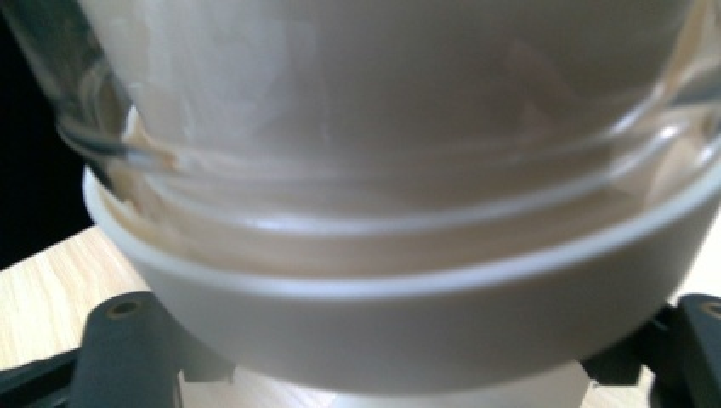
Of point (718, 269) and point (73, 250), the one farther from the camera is point (73, 250).
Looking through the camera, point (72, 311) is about 300 millimetres away.
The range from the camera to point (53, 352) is 268 millimetres.
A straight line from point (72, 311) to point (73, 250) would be 100 millimetres long.
